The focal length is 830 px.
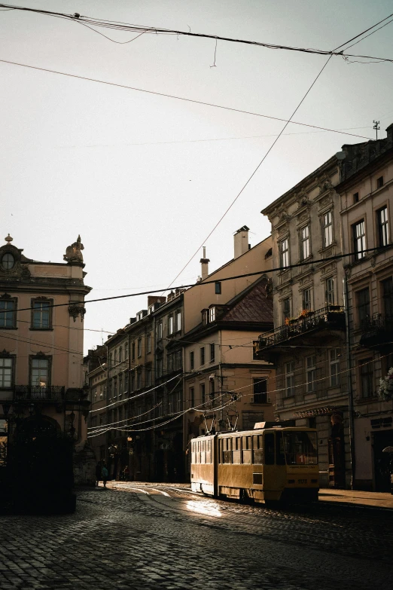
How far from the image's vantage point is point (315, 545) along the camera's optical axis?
14.4m

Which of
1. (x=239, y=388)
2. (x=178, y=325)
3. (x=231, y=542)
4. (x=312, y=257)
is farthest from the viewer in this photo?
(x=178, y=325)

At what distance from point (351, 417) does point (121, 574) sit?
25994 mm

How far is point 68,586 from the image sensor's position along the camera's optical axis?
31.0ft

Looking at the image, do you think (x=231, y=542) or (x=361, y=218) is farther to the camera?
(x=361, y=218)

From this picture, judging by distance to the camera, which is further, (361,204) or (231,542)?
(361,204)

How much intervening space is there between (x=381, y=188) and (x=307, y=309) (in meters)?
8.45

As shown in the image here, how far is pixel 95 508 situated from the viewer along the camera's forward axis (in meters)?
25.1

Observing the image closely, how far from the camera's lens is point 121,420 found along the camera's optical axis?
7850 cm

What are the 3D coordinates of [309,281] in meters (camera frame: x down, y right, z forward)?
(-0.66, 5.51, 40.53)

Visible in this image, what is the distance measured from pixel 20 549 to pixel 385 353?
22238mm

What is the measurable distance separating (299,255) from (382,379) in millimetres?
11673

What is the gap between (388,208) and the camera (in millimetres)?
33281

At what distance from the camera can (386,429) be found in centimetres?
3262

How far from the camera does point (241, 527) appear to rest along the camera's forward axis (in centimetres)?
1878

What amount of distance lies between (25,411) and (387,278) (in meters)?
26.7

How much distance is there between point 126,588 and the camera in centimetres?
936

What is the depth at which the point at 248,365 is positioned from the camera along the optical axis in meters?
55.1

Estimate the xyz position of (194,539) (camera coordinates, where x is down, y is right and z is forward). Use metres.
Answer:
(4.53, -0.03, 15.46)

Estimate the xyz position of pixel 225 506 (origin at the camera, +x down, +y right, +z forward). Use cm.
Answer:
(703, 96, 2769)

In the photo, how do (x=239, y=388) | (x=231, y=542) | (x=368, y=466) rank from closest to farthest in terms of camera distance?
1. (x=231, y=542)
2. (x=368, y=466)
3. (x=239, y=388)

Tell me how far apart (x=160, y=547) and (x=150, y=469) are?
2181 inches

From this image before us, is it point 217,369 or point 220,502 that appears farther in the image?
point 217,369
